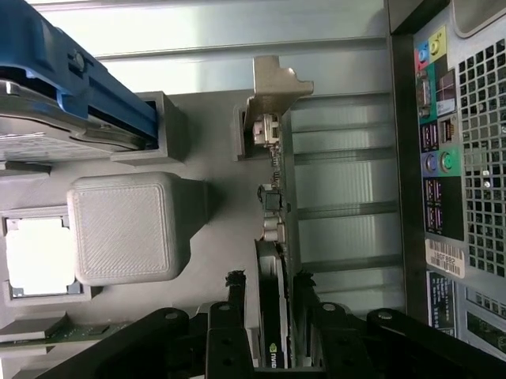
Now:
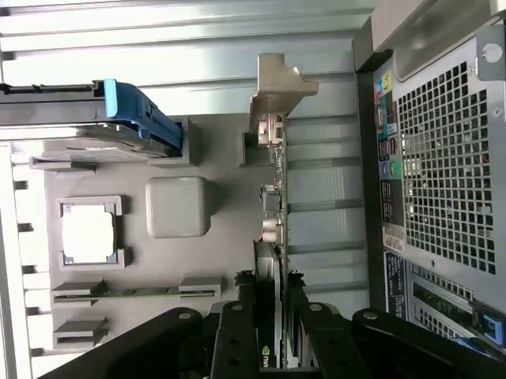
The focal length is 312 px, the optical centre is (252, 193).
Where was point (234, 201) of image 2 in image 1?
[231, 207]
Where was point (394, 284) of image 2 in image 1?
[441, 314]
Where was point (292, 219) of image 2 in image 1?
[304, 228]
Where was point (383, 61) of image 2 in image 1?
[432, 15]
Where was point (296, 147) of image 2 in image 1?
[308, 135]
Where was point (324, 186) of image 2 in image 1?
[347, 186]
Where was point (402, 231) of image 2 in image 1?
[462, 247]
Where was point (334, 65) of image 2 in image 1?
[360, 29]
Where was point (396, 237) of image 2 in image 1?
[448, 254]
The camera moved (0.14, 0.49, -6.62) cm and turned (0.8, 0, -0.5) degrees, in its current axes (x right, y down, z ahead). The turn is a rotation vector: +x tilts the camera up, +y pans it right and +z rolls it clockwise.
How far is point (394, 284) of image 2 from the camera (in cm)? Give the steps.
Same point in image 1: (441, 314)
Lens distortion: small
With the camera's turn undone = (441, 314) rotated by (-0.8, 0, 0.5) degrees = (441, 321)
Disparity in x = 441 - 394 = 47 px
Pixels from centre = 441 - 252 = 189 px
Depth = (focal length × move right - pixels from centre × move ahead) / disparity = (312 × 0.14 - 189 × (-6.62)) / 47 = (43.68 - (-1251.18)) / 47 = 1294.86 / 47 = 27.6 cm
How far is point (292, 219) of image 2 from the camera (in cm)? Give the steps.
Same point in image 1: (304, 228)
Lens distortion: small
With the camera's turn undone = (304, 228) rotated by (-0.8, 0, 0.5) degrees = (304, 233)
Disparity in y = 233 - 219 = 14 px
Pixels from centre = 233 - 193 = 40 px
Depth = (focal length × move down - pixels from centre × move ahead) / disparity = (312 × 0.49 - 40 × (-6.62)) / 14 = (152.88 - (-264.8)) / 14 = 417.68 / 14 = 29.8 cm
